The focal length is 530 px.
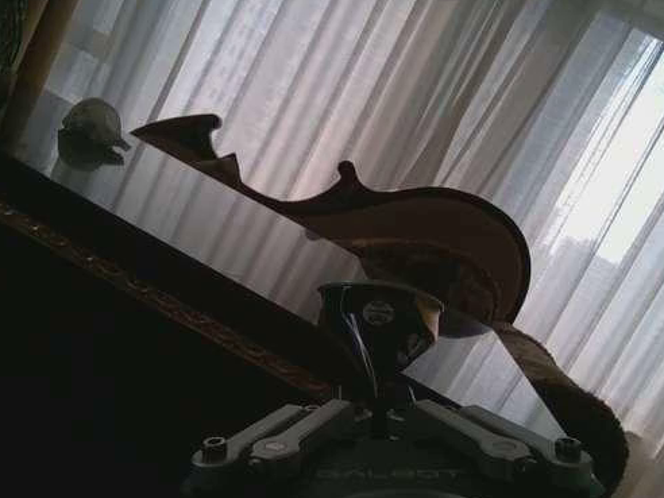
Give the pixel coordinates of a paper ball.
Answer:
(93, 122)

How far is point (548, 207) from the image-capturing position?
98.74 inches

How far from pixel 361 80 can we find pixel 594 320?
1.618 meters

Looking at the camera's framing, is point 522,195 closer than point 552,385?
No

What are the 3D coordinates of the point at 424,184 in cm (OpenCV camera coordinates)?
(44.6, -31.0, 254.4)

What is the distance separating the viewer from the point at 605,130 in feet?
8.068

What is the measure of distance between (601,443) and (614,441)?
30 millimetres

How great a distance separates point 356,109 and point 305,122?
0.849 ft

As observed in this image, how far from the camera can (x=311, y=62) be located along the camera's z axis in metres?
2.614

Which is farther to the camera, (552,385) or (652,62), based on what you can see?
(652,62)

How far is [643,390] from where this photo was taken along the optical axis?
2481 mm

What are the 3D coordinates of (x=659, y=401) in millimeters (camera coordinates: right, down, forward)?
(1597, 744, 2478)

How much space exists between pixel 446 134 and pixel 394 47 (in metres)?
0.482

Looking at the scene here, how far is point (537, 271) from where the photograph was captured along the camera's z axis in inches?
98.96

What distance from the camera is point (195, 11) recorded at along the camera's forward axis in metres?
2.680

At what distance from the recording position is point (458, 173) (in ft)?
8.387

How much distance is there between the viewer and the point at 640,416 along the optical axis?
2.491m

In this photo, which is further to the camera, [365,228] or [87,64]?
[87,64]
